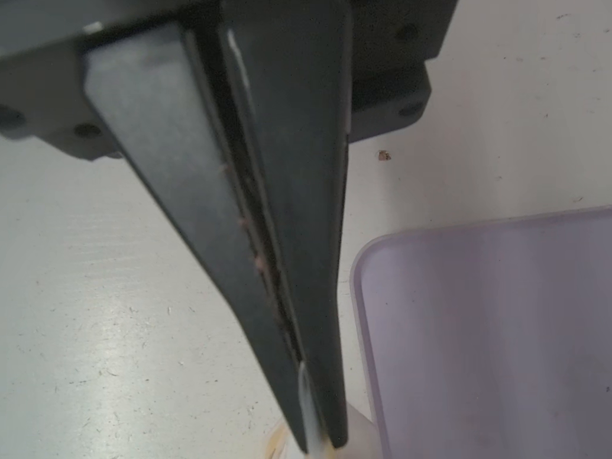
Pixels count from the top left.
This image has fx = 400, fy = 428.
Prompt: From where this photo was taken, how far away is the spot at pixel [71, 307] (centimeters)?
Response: 27.0 centimetres

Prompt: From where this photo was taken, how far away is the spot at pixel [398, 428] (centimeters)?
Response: 26.3 centimetres

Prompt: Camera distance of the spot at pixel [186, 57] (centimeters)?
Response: 7.1 centimetres

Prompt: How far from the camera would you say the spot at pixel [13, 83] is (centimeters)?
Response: 7.0 centimetres

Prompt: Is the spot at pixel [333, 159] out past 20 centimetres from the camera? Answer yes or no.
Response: no

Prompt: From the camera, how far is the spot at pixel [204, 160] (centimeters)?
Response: 7.3 centimetres

